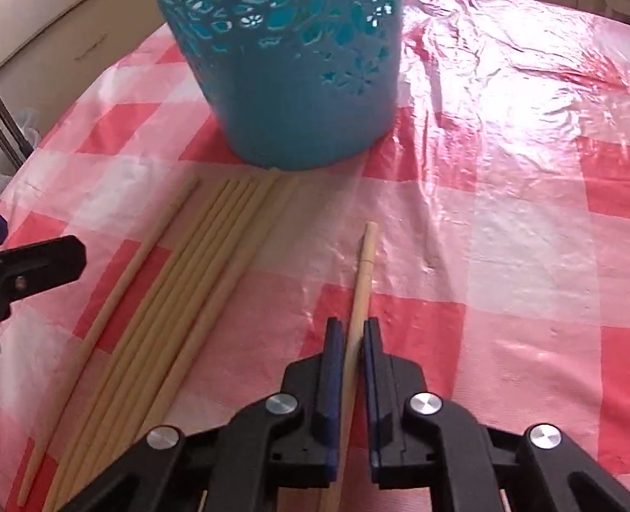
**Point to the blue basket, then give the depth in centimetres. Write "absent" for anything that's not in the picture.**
<287, 9>, 10.9 centimeters

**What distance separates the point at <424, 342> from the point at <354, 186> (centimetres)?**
8.0

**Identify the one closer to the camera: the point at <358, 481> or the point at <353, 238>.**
point at <358, 481>

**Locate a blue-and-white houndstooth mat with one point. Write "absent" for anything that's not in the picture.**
absent

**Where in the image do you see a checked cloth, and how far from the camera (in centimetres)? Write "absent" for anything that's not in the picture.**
<572, 226>, 13.6 centimeters

